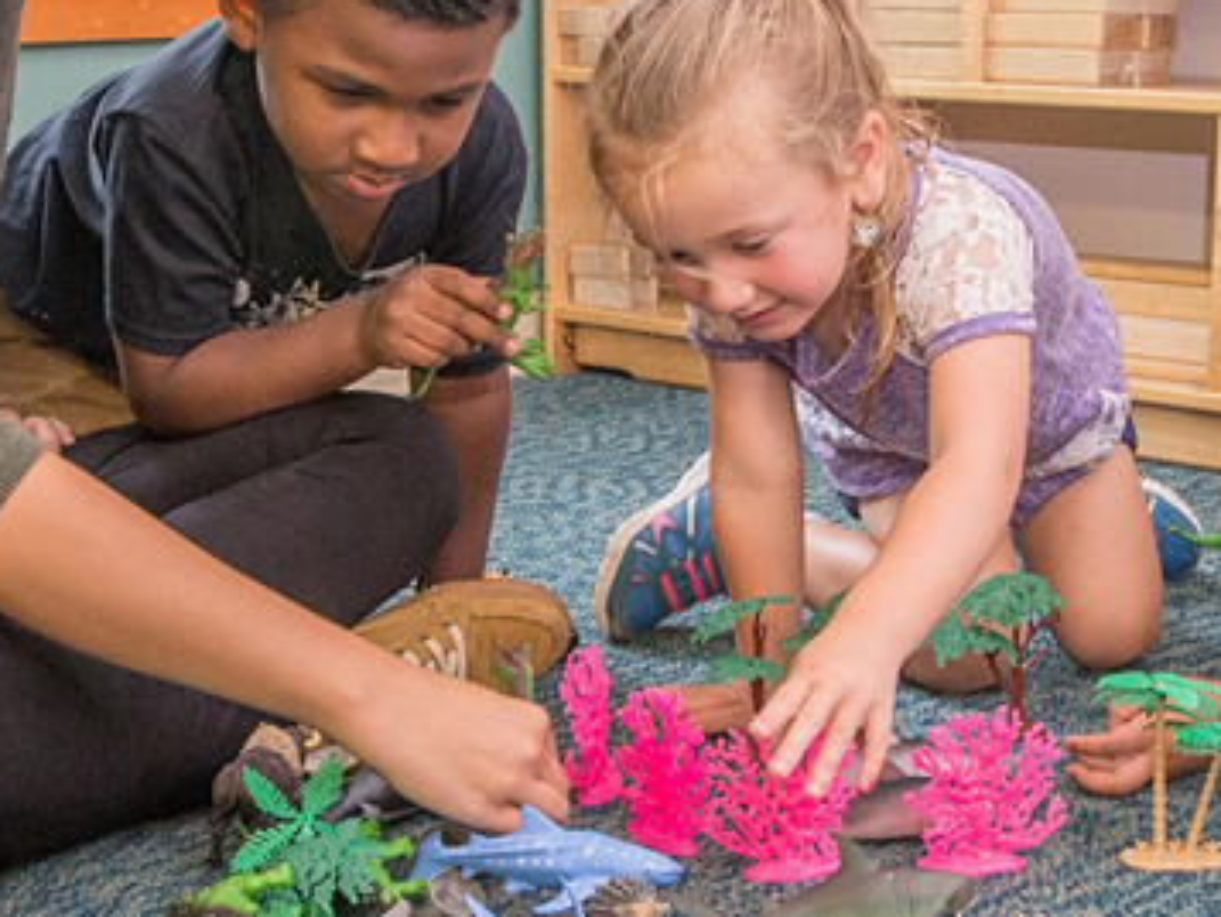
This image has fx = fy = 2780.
Can you tell if the surface at column 271, row 261 is more than 1.2 metres away from the camera? (Y/N) -> Y
Check whether the distance from the camera to the young boy is below 0.99 metres. (Y/N) -> N
How far back from the lens is the surface at column 401, row 152? I need it in meters. Just the number. -> 1.82
So how far away from us is the plastic dinosaur figure at column 518, row 306 in this picture? I need it in meters. Just the number. -> 1.94
Where along the depth axis is the surface at column 193, row 388, counting from the camera? I need it in meters. Just the number. -> 1.93
Given 1 metre, is the surface at column 340, row 46 nearer the camera than that? (Y/N) -> N
How far does the plastic dinosaur figure at column 518, row 306 sit from the young boy at column 306, row 165? I need it in meters. Just the number. -> 0.19
